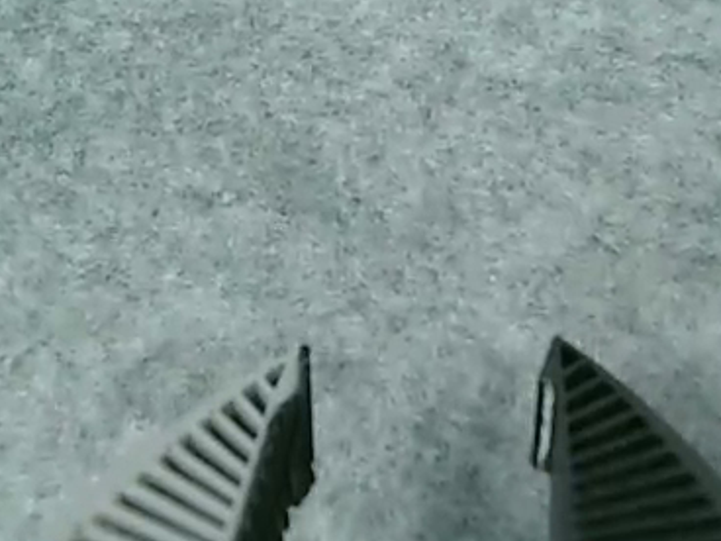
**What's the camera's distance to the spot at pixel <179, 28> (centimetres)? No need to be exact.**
approximately 22 cm

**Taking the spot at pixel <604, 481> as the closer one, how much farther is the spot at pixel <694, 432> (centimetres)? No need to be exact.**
approximately 8 cm

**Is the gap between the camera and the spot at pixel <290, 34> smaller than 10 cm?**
no

